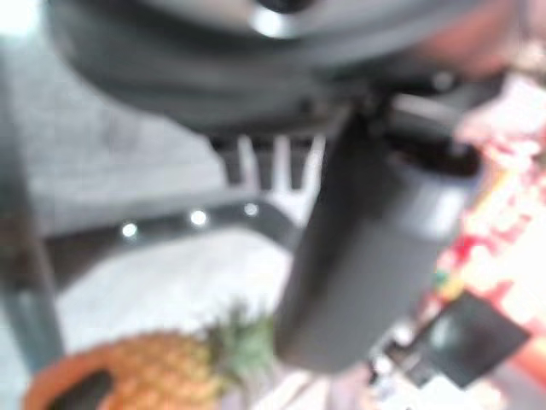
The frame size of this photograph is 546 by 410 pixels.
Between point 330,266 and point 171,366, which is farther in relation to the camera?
point 171,366

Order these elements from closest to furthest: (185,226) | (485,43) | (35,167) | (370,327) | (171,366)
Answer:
(485,43), (370,327), (171,366), (35,167), (185,226)

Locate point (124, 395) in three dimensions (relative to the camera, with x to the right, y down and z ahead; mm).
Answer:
(-79, 89, 127)

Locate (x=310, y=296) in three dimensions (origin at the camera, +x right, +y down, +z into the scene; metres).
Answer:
(0.007, 0.022, 0.069)

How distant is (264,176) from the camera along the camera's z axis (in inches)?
7.42

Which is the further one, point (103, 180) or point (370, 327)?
point (103, 180)

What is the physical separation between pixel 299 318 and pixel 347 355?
0.064 ft

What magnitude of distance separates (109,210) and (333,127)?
0.605m

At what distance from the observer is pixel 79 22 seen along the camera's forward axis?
0.126 ft

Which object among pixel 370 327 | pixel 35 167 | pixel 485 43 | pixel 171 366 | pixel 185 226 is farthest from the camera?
pixel 185 226

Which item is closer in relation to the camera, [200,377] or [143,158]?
[200,377]

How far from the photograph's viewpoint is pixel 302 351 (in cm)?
8.4

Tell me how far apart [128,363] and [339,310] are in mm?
132

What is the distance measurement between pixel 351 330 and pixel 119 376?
130 mm

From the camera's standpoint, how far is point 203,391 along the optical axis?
0.510ft

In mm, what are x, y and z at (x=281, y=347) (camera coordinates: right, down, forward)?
(-1, 46, 91)

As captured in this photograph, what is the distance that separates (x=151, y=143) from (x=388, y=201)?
0.585 meters

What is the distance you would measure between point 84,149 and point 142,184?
0.134 metres

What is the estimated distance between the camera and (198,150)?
609mm

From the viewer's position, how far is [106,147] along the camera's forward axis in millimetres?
476

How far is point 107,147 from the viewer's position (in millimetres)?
478

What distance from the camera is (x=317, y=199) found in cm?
6.3

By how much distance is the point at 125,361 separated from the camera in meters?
0.137
